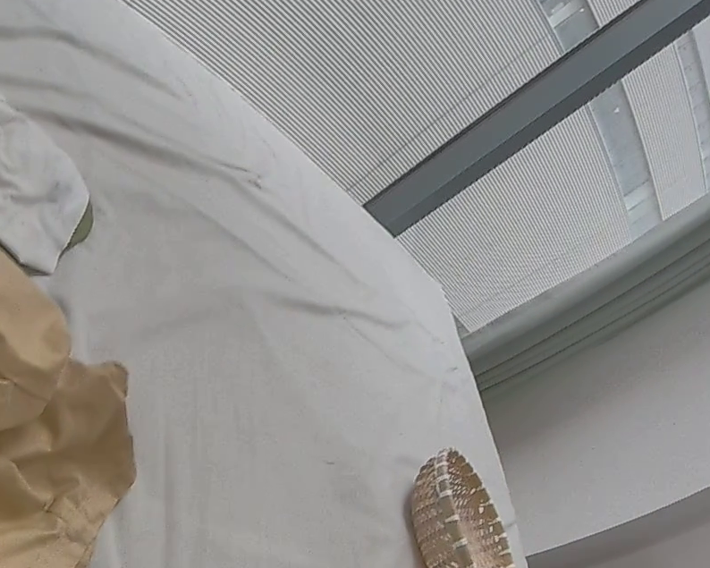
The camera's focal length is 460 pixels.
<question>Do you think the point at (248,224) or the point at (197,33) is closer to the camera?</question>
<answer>point at (248,224)</answer>
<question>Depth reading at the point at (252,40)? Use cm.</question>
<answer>123.7</answer>
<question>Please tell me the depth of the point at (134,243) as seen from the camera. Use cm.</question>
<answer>48.3</answer>
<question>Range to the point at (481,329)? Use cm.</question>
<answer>206.7</answer>
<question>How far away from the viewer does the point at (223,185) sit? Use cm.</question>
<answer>74.3</answer>
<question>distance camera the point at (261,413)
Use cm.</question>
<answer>50.6</answer>
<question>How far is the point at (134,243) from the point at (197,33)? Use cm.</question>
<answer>95.8</answer>
